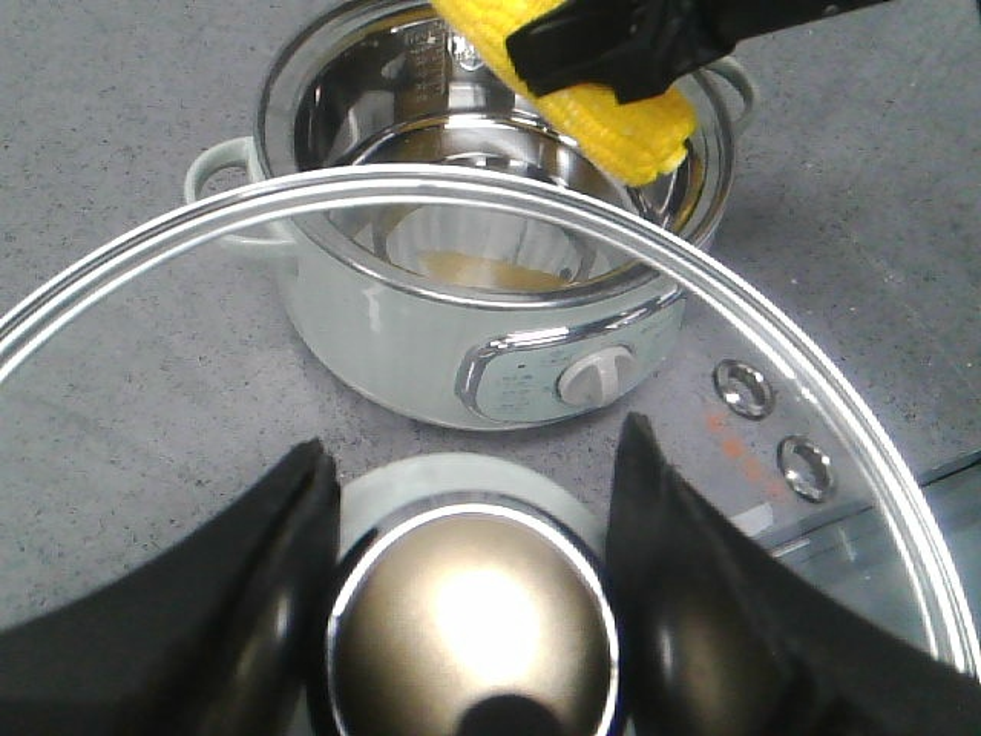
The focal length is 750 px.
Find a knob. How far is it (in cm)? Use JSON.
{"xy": [598, 376], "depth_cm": 34.7}
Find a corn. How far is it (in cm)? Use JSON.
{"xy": [635, 138], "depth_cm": 35.6}
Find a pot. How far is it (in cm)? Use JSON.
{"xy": [475, 321], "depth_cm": 32.2}
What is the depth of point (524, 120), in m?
0.49
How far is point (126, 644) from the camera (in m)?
0.07
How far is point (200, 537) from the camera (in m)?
0.09
